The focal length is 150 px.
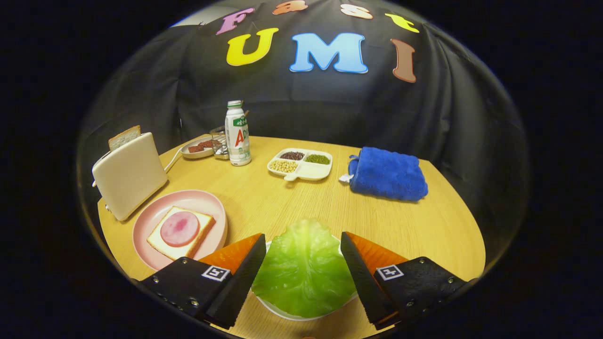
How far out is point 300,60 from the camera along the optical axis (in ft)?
1.613

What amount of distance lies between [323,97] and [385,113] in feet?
0.971

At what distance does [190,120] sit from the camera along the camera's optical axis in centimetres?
74.3

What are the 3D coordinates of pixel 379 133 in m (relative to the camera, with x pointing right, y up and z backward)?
(0.352, 0.233, -0.657)

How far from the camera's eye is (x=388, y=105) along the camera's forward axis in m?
0.562

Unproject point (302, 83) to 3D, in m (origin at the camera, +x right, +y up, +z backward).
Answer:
(-0.017, 0.468, -0.569)

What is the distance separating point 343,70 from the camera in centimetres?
49.9

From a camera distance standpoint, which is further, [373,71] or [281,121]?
[281,121]

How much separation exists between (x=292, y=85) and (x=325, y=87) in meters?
0.148

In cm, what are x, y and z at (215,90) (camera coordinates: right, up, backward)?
(-49.5, 53.7, -61.6)

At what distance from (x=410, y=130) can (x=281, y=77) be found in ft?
2.229

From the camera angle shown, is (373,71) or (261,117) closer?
(373,71)

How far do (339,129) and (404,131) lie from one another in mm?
335

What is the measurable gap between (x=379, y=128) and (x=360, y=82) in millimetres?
268

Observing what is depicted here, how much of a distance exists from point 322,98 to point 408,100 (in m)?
0.412

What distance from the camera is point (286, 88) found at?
1.949ft

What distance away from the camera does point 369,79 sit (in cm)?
50.0

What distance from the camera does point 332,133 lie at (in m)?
0.704

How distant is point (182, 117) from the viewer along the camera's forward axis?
725mm

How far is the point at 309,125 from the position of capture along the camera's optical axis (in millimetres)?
695
